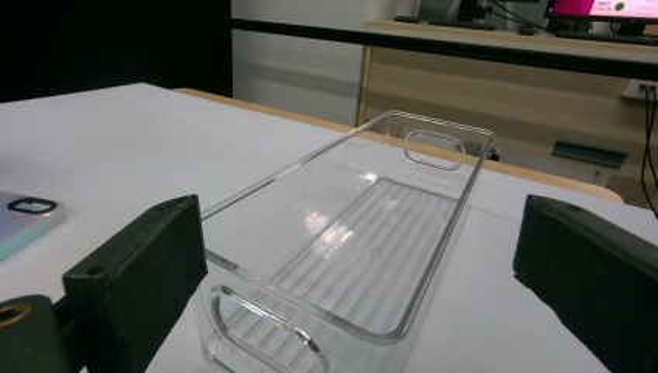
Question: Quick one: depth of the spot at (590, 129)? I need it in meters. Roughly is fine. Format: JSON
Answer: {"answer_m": 1.2}

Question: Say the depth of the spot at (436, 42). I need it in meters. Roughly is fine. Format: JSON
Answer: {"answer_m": 1.0}

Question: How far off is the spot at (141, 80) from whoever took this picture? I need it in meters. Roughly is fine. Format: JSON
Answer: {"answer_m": 1.3}

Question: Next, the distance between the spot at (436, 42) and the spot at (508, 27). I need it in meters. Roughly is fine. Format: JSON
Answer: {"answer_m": 1.0}

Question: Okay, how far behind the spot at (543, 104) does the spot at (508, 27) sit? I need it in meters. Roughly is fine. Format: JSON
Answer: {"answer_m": 0.6}

